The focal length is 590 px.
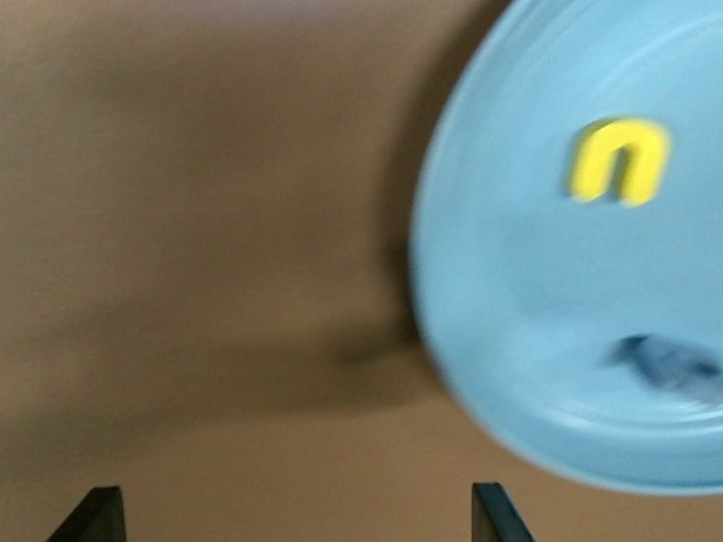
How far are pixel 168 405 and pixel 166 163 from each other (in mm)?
94

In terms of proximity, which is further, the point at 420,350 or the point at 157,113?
the point at 420,350

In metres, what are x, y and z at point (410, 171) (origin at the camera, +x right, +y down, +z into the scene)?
(0.015, -0.030, 0.181)

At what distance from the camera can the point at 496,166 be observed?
17.6 cm

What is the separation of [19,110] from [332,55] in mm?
95

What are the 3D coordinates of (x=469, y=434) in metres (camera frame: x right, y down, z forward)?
(0.041, 0.063, 0.228)

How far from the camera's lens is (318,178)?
182mm

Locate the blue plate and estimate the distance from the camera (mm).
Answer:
(518, 306), 197 mm

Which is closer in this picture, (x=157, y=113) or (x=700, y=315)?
(x=157, y=113)

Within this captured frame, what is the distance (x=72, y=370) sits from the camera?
0.212 meters

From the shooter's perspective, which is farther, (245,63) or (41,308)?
(41,308)

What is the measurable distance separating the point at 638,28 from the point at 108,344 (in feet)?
0.639

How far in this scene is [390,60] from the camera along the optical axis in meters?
0.167

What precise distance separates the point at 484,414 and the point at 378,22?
124 mm

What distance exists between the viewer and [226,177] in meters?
0.181

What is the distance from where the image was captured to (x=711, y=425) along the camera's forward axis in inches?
8.36

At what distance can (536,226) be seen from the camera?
0.186 meters

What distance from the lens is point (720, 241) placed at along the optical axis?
191 millimetres
